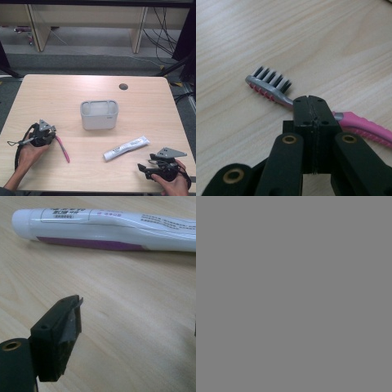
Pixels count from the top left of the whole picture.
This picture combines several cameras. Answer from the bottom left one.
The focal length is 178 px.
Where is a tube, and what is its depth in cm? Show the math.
Location: (129, 230)
Opposite edges: (131, 250), (135, 213)
Apparent span = √((135 - 131)² + (250 - 213)²) = 37 px
Physical span ≈ 2.9 cm
Depth = focal length × physical span / apparent span = 178 × 2.9 / 37 = 14.0 cm
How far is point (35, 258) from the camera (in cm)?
17.3
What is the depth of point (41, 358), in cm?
6.4
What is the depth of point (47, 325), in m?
0.065
